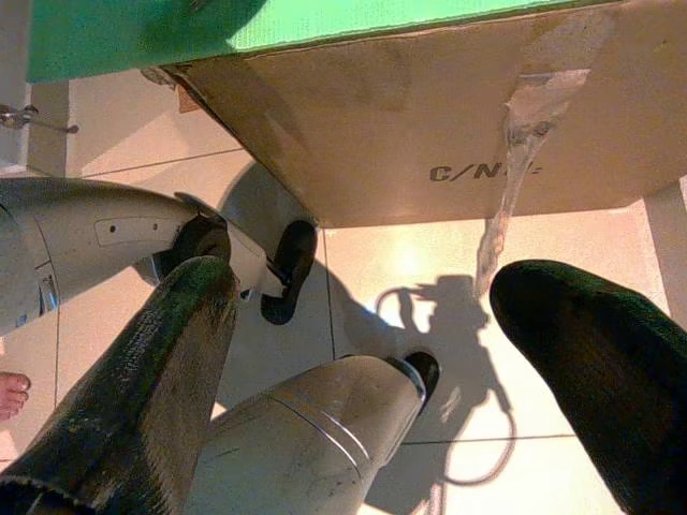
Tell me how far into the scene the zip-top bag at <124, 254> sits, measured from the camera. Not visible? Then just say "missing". missing
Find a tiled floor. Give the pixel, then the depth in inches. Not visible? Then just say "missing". <408, 259>, 28.2 in
